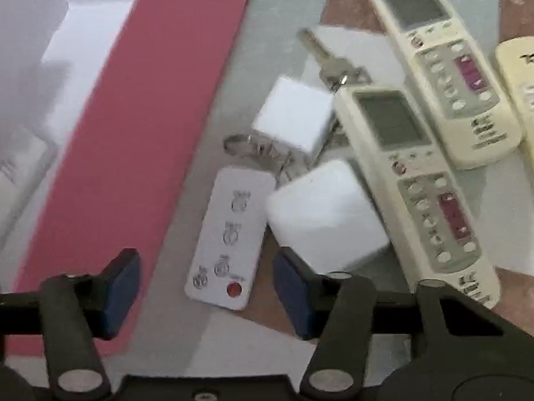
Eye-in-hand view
Which should a helper touch first if told to work through the objects from left to right in this photo, the small white remote seen at (417,194) or the white charger block seen at (294,117)?
[1] the small white remote
[2] the white charger block

[2] the white charger block

Which side of the small white remote seen at (417,194) would I tap, right or left as seen in the image, to move it farther from the white charger block seen at (294,117)?
[1] left
[2] right

[1] left

If the image is revealed gradually from the bottom up, which of the white charger block seen at (294,117) or the small white remote seen at (417,194) appears last?
[1] the small white remote
[2] the white charger block

[2] the white charger block

